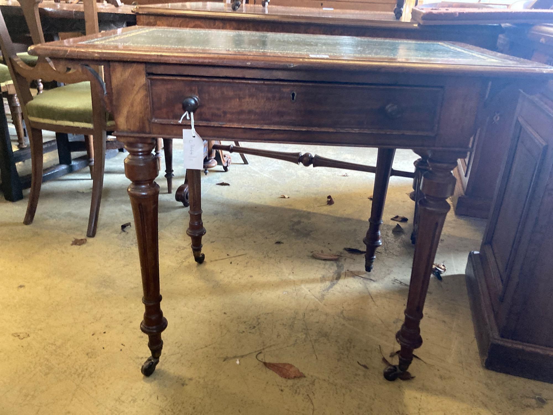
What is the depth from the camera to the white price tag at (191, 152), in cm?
101.0
